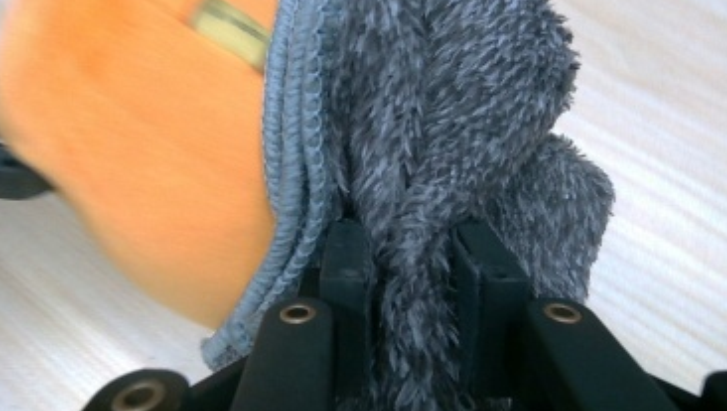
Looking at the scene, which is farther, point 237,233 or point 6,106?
point 6,106

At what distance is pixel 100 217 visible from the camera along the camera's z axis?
0.330ft

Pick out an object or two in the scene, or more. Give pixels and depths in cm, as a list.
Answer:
- orange plush (136, 139): 9.9 cm
- grey cloth (445, 128): 9.3 cm

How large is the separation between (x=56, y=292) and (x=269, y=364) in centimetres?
19.3

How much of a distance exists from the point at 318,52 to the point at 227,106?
0.083 feet

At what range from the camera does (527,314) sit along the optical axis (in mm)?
68

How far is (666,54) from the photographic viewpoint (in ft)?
0.768

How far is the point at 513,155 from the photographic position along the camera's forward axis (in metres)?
0.094

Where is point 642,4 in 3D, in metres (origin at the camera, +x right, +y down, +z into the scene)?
(0.159, -0.114, 0.245)

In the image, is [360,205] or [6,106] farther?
[6,106]

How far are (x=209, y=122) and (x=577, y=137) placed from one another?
18.8cm

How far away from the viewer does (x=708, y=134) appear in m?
0.219

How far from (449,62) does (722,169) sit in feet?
0.654

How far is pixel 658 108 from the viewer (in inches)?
8.82

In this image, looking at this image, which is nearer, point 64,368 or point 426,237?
point 426,237

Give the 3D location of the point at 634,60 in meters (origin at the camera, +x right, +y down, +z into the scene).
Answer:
(0.147, -0.079, 0.233)

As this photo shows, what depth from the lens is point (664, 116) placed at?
0.730 feet

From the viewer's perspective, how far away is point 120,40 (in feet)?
0.322
